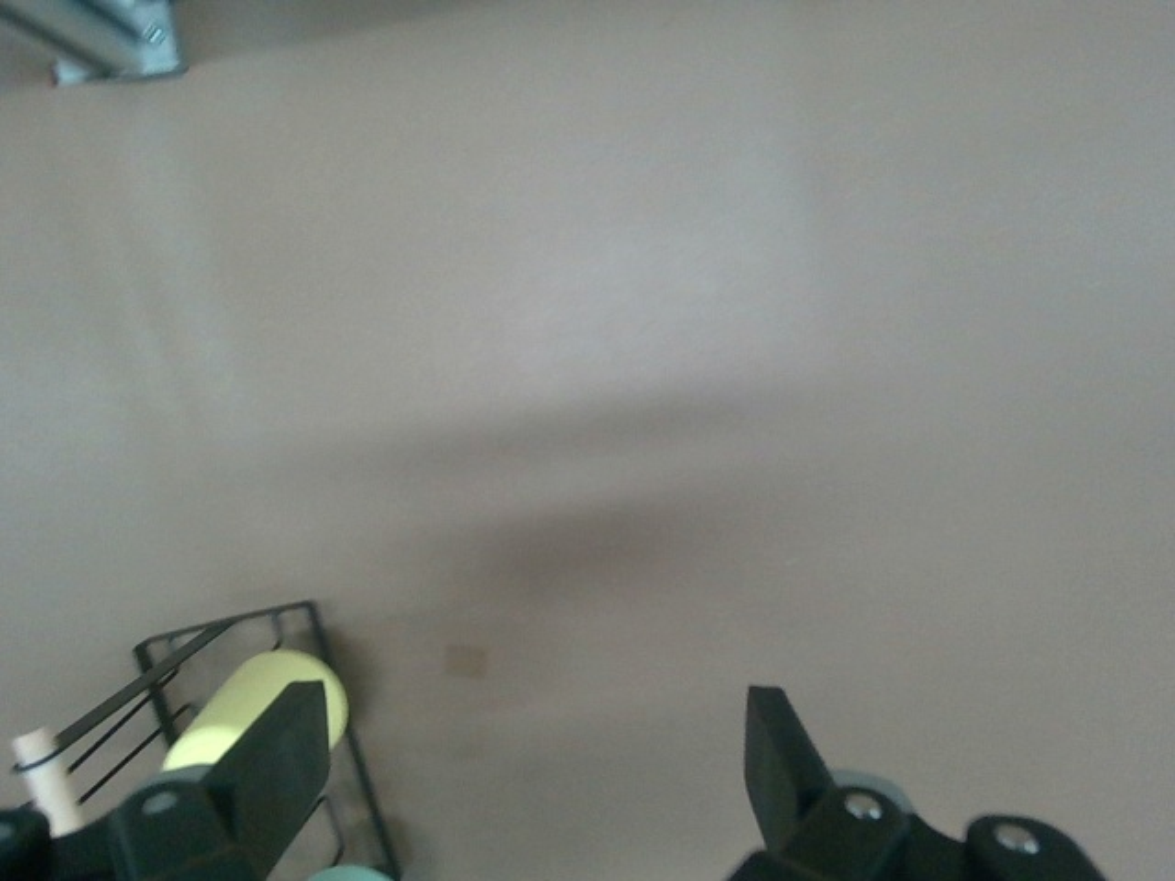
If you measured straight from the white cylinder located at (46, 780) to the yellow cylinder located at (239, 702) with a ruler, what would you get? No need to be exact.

4 inches.

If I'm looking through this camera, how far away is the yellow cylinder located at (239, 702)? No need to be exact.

16 inches.

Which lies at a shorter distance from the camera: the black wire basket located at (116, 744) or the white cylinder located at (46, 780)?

The white cylinder.

